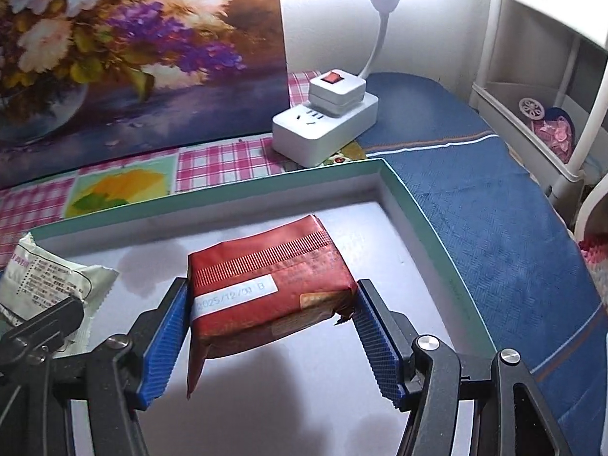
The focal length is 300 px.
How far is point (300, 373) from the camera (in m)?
0.142
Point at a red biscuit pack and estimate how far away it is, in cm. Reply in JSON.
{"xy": [262, 287], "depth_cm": 10.5}
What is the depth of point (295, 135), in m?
0.243
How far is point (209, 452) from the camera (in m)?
0.113
